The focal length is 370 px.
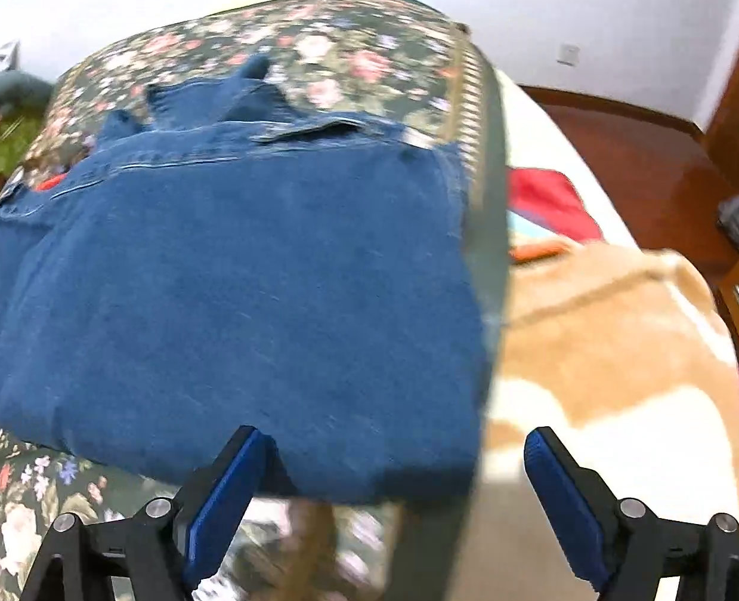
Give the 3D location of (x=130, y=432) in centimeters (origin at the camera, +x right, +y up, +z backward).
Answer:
(-10.5, -5.4, -12.7)

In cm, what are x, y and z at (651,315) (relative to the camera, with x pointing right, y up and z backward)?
(15.9, -0.4, -16.3)

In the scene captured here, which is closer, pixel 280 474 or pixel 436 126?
pixel 280 474

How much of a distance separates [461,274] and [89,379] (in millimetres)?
187

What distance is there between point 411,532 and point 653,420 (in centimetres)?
12.5

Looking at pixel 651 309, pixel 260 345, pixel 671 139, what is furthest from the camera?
pixel 671 139

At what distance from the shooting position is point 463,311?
0.149m

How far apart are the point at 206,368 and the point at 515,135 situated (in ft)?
1.100

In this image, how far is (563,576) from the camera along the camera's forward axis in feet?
0.343

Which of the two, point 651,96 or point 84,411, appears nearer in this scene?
point 84,411

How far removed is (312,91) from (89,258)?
0.920ft

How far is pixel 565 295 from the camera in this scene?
18.0cm

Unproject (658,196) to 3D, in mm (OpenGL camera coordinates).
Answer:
(1007, 402, -969)

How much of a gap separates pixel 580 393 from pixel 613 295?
0.069m

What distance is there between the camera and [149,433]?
0.127m

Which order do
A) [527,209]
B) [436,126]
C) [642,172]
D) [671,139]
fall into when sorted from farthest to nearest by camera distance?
[671,139] → [642,172] → [436,126] → [527,209]

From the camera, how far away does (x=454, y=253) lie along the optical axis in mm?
164

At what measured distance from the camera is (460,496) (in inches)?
5.13

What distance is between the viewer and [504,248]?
0.206 meters

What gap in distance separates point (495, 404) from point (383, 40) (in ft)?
1.442

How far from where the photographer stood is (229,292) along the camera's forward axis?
6.30 inches

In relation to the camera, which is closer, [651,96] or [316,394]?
[316,394]

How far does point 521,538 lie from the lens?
12.0 cm
